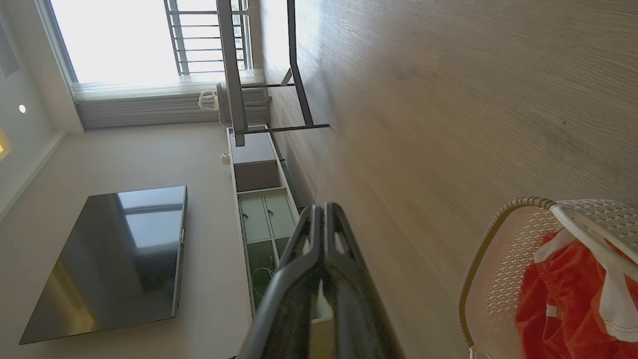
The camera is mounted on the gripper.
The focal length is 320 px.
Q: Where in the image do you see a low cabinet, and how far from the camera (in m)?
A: x=259, y=200, 2.02 m
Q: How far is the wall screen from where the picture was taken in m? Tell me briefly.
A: Approximately 1.88 m.
